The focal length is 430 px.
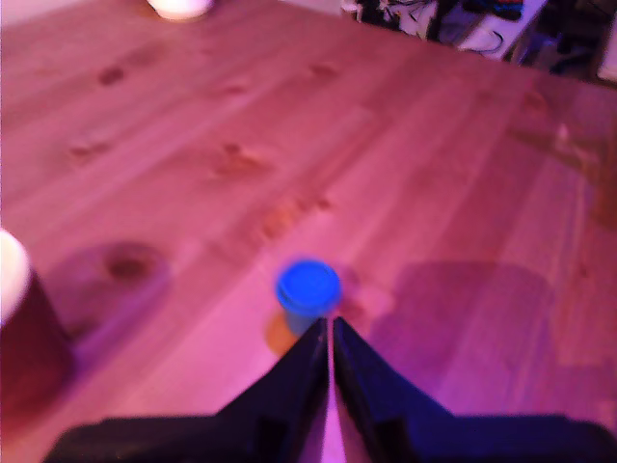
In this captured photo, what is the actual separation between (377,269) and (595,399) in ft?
0.465

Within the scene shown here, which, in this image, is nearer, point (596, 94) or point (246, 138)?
point (246, 138)

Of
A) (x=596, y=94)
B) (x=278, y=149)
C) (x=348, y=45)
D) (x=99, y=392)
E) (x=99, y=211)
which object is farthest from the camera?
(x=348, y=45)

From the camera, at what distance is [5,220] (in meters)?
0.318

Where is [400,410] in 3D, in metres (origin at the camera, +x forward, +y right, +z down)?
(0.077, 0.016, 0.031)

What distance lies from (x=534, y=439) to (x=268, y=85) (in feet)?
1.530

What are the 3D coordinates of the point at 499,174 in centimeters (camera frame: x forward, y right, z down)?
(37.7, 16.2, -5.3)

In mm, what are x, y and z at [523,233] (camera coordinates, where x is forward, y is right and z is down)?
(326, 158, -1)

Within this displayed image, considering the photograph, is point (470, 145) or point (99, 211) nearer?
point (99, 211)

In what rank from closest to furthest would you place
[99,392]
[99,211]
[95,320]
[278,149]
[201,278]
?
[99,392]
[95,320]
[201,278]
[99,211]
[278,149]

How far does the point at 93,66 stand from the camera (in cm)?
49.0

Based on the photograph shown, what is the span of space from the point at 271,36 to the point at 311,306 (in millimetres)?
451

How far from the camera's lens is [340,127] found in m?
0.420

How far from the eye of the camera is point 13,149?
379 mm

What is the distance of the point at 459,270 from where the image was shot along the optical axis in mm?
300

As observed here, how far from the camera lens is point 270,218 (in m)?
0.329

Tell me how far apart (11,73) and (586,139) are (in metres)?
0.597

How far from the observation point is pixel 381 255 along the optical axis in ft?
1.008

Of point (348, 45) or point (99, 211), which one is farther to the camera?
point (348, 45)

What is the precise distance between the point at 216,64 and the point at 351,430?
0.491 metres

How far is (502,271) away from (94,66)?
0.471m

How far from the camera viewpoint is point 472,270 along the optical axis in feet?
0.984

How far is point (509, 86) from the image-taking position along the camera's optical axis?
489 mm
